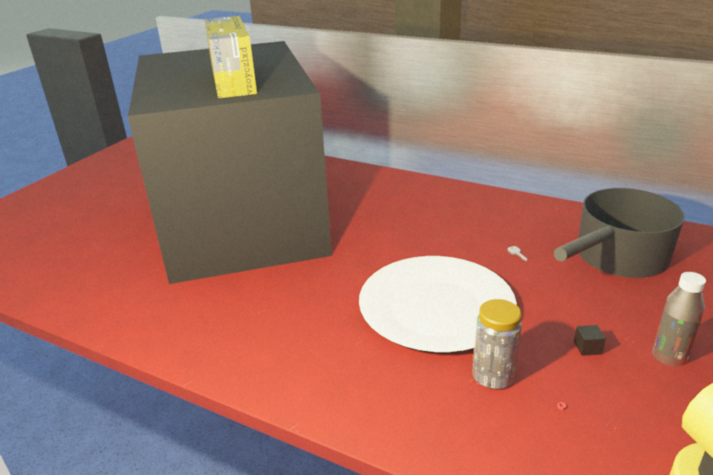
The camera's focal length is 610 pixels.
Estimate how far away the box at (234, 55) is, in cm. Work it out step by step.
True size ≈ 6.5 cm
Edge pixels: (211, 59), (251, 53)
Size in pixels = √((251 − 211)² + (59 − 53)²) = 40 px
Distance = focal length × true size ÷ size in pixels = 610 × 6.5 ÷ 40 = 99.1 cm
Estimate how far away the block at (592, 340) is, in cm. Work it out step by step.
True size ≈ 4.4 cm
Edge pixels: (574, 340), (605, 340)
Size in pixels = 605 − 574 = 31 px
Distance = focal length × true size ÷ size in pixels = 610 × 4.4 ÷ 31 = 86.6 cm
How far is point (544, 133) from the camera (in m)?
1.392
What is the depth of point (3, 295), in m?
1.111
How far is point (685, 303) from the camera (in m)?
0.840
